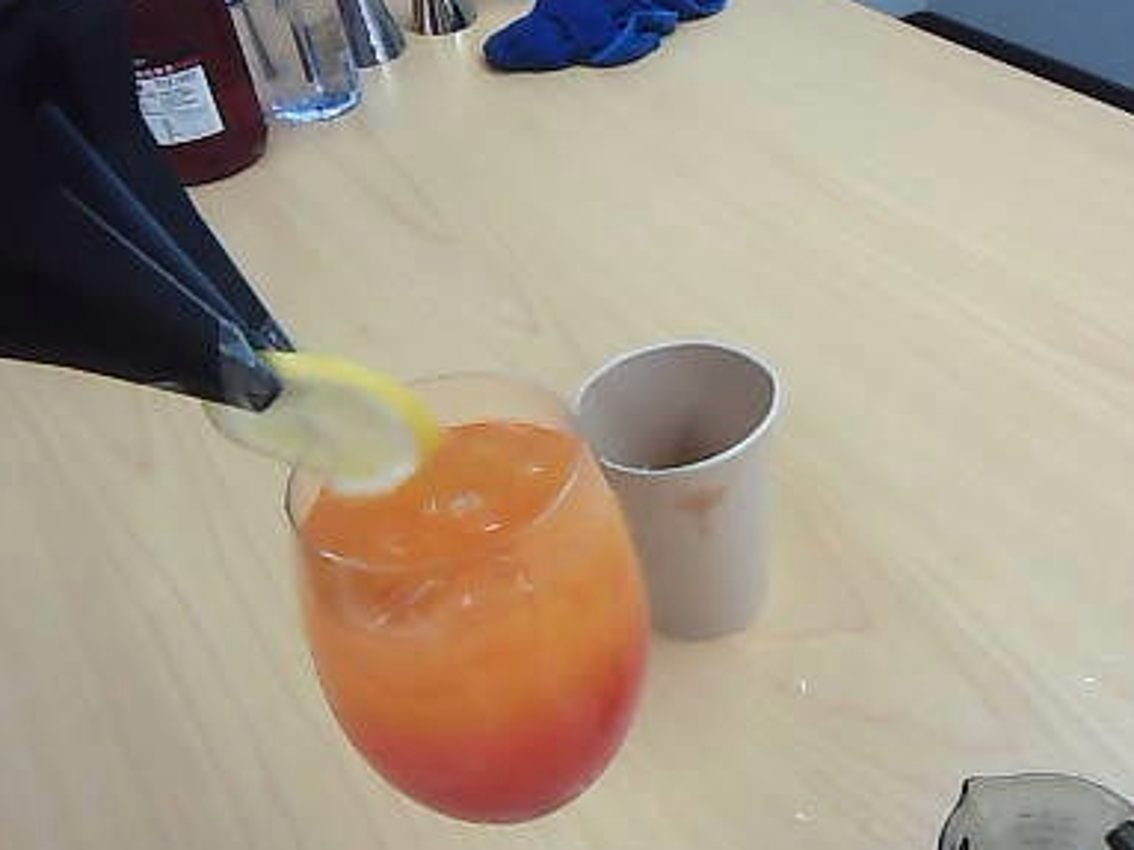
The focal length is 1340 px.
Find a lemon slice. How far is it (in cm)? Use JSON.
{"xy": [333, 416], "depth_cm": 29.4}
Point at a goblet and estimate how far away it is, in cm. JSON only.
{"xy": [481, 623], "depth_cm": 27.4}
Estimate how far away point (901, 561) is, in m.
0.53
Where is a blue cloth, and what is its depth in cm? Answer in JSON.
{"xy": [611, 13], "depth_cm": 96.9}
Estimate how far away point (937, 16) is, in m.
2.55
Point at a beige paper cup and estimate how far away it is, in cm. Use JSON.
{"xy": [691, 481], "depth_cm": 44.7}
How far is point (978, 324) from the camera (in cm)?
64.9
